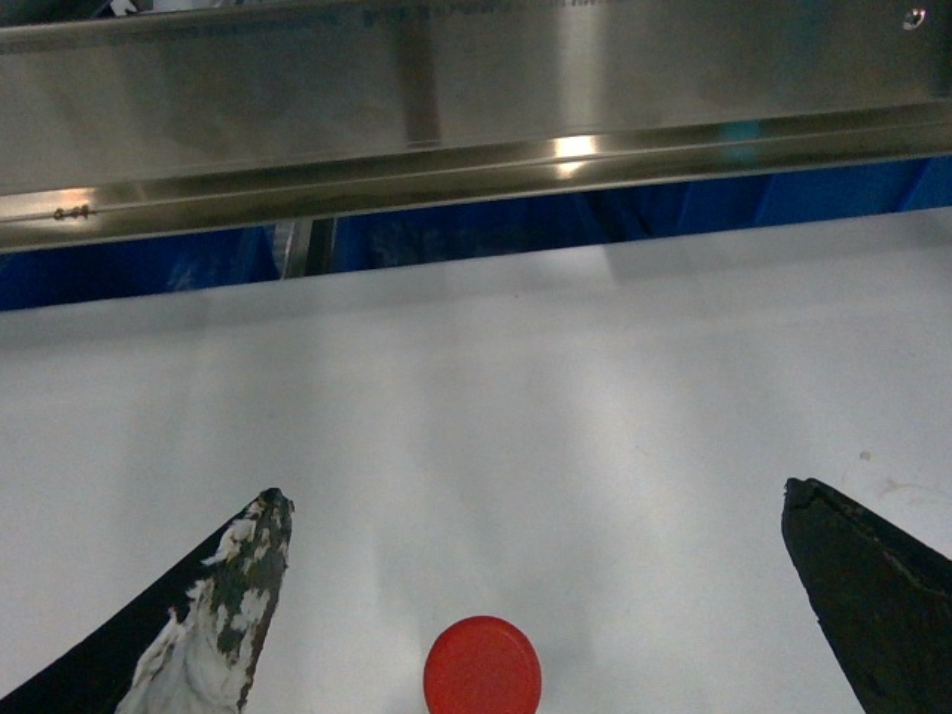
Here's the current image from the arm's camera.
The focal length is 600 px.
In the tool frame, the red cap is offset from the fingertips by 1.0 cm to the left, 10.8 cm down and 4.1 cm forward.
